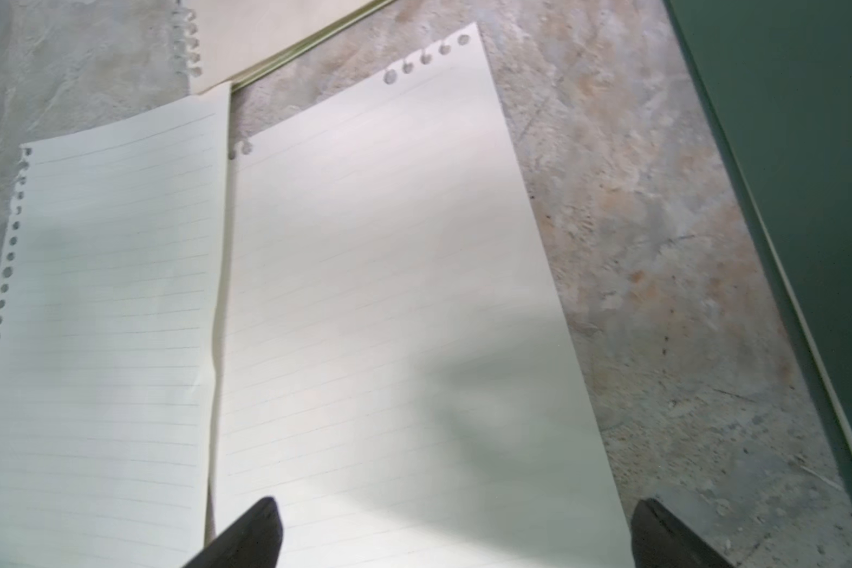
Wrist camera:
Q1. If a marble started at the beige CAMP notebook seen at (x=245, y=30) and rolled straight toward the left edge of the photo, would it cross the photo's centre line?
A1. no

Q2. Looking at this photo, which side of the lined off-white page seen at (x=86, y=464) holds the beige CAMP notebook, left or right?
A2. right

Q3. On a round trip from its current spot to the lined off-white page and back, does the gripper's outbound leg head left in the camera view?
A3. yes

